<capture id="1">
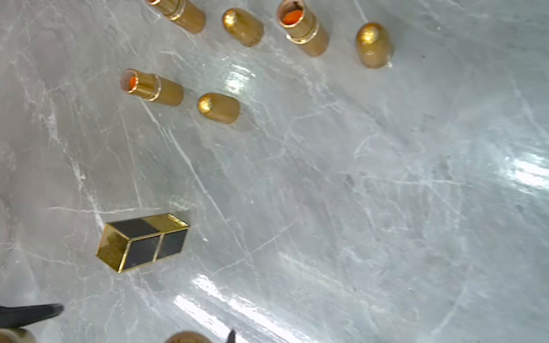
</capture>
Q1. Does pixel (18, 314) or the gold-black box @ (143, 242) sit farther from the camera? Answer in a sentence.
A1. Of pixel (18, 314) and the gold-black box @ (143, 242), the one sitting further away is the gold-black box @ (143, 242).

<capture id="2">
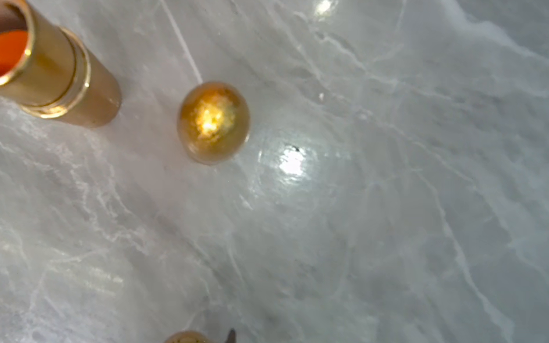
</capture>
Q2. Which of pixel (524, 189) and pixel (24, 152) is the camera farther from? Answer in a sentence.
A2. Of the pair pixel (524, 189) and pixel (24, 152), the one farther out is pixel (524, 189).

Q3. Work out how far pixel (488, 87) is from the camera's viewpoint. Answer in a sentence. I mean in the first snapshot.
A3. Seen from the camera, pixel (488, 87) lies at a depth of 24.5 cm.

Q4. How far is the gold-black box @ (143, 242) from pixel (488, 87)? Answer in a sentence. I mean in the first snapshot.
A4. Between the gold-black box @ (143, 242) and pixel (488, 87), the distance is 21.8 cm.

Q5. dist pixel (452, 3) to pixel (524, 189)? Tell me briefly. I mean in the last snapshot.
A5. As the crow flies, pixel (452, 3) to pixel (524, 189) is 5.5 cm.

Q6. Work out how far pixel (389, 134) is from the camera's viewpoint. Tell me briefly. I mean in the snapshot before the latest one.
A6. In camera coordinates, pixel (389, 134) has a depth of 26.0 cm.

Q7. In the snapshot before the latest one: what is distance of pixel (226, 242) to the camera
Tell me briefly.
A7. The camera's distance to pixel (226, 242) comes out to 29.3 cm.

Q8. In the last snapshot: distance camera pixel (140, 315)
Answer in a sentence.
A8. From the look of it, pixel (140, 315) is 11.6 cm from the camera.

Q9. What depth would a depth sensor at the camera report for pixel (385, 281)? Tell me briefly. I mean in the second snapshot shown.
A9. From the lens, pixel (385, 281) is about 12.8 cm away.

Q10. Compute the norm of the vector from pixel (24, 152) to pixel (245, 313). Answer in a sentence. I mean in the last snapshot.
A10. The direct distance between pixel (24, 152) and pixel (245, 313) works out to 8.3 cm.

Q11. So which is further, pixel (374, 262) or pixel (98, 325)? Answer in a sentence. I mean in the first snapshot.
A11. Between pixel (374, 262) and pixel (98, 325), the more distant from the lens is pixel (98, 325).

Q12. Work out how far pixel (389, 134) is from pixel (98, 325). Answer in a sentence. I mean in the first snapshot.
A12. The actual distance between pixel (389, 134) and pixel (98, 325) is close to 28.0 cm.

